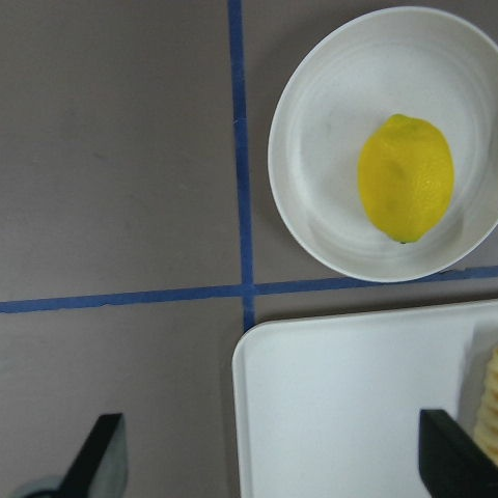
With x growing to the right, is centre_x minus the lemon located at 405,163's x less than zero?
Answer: Yes
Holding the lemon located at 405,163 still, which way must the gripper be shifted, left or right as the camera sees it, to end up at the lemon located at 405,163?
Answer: Right
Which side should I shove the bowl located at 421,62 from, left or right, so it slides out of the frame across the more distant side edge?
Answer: Right
